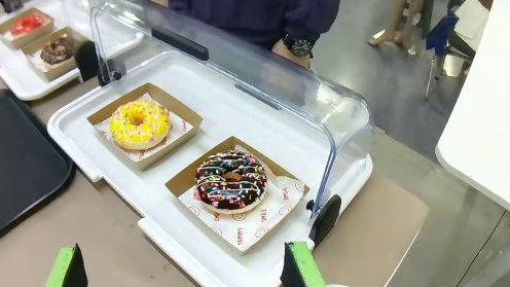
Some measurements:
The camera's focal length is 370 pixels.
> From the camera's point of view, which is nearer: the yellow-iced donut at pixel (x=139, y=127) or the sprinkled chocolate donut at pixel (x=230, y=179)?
The nearer one is the sprinkled chocolate donut.
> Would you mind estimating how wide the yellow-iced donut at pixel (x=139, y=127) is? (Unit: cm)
Somewhere near 9.7 cm.
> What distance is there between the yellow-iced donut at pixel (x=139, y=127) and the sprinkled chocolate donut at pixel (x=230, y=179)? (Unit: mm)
173 mm or so.
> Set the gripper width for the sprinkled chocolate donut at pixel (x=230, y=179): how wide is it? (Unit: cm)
The sprinkled chocolate donut at pixel (x=230, y=179): about 9.1 cm.
